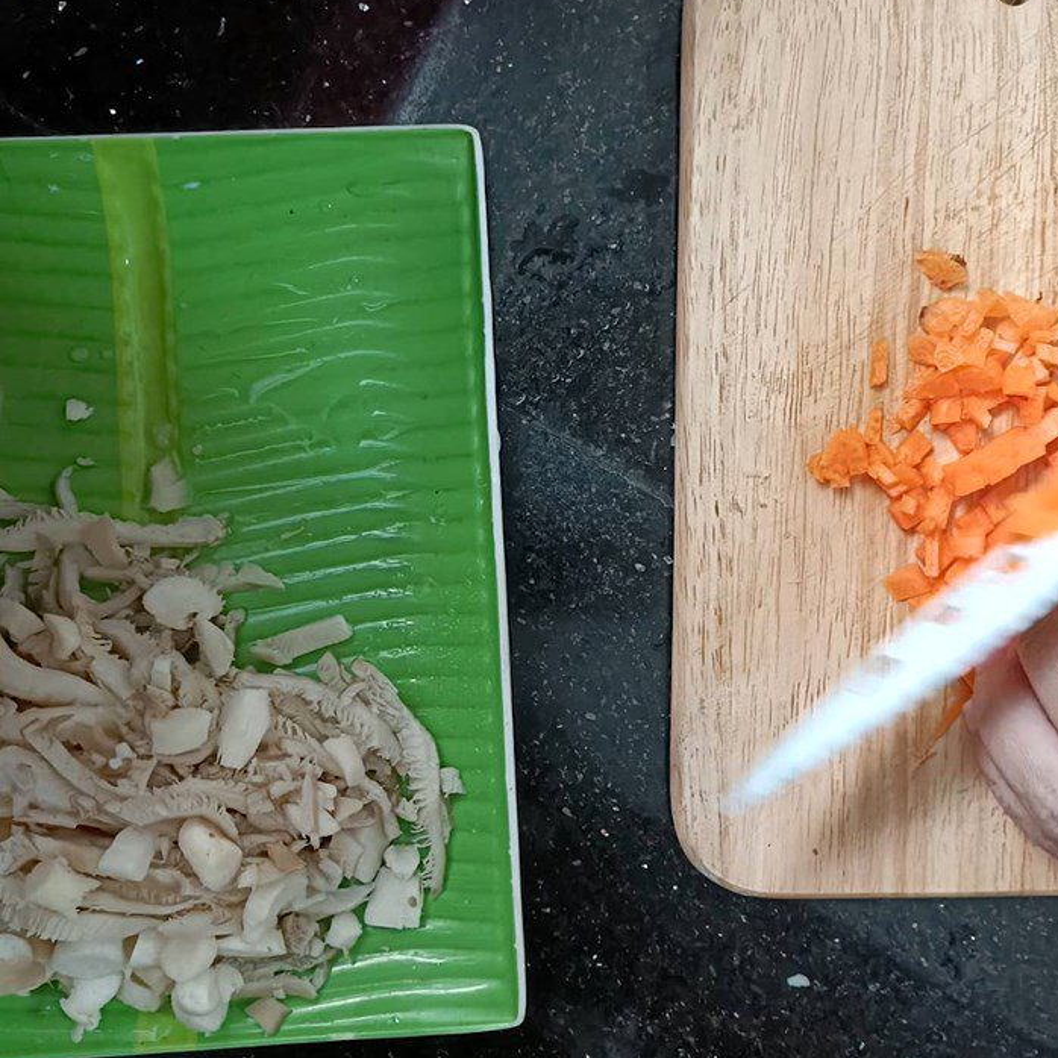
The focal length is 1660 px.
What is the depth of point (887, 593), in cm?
37.6
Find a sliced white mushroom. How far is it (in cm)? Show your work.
Position in the image: (302, 640)
Endpoints: (253, 655), (349, 625)
Apparent span = √((349 - 253)² + (655 - 625)²) = 101 px
Actual span ≈ 2.3 cm
Distance = focal length · actual span / apparent span = 1660 · 2.3 / 101 = 37.8 cm
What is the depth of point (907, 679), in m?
0.379
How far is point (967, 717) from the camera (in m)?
0.372
